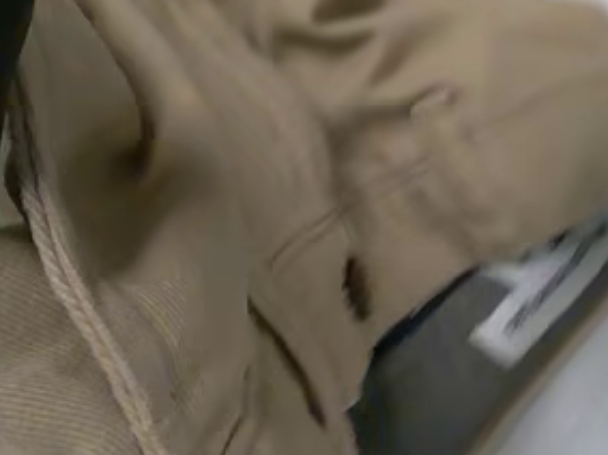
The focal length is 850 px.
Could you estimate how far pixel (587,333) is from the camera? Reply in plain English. The distance between the lens and pixel (587,333) is 0.258 metres.
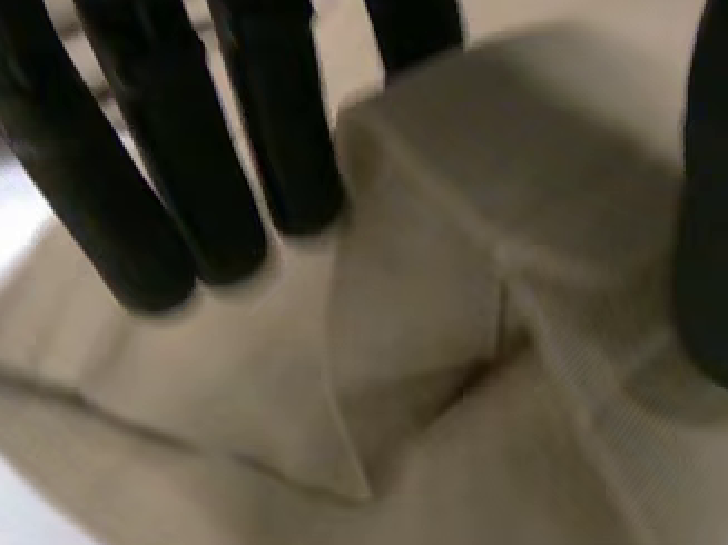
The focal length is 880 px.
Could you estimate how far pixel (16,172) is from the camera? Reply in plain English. The distance between the lens and pixel (16,172) is 0.361 metres.
